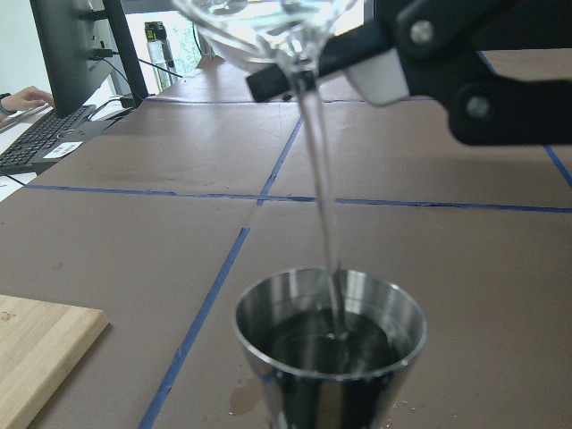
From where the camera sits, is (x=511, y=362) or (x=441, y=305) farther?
(x=441, y=305)

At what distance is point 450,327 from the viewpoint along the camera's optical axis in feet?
1.177

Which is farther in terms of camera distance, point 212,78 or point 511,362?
point 212,78

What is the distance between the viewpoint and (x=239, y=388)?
0.328 m

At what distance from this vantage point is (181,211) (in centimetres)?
56.1

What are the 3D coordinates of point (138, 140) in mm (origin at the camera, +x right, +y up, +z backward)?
(-280, 145, -790)

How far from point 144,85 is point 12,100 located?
49.1 centimetres

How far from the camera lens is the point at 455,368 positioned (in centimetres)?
32.5

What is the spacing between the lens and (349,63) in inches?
4.27

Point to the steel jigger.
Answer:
(331, 340)

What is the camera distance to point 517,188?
536 millimetres

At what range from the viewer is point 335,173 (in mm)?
613

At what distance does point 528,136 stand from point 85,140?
95.9 centimetres

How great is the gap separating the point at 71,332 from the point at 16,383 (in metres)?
0.056

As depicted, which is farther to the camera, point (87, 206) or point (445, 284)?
point (87, 206)

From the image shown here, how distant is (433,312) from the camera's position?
0.375 meters

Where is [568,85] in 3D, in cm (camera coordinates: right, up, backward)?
(6.3, 2.9, -9.2)

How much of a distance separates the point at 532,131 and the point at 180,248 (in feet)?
1.429
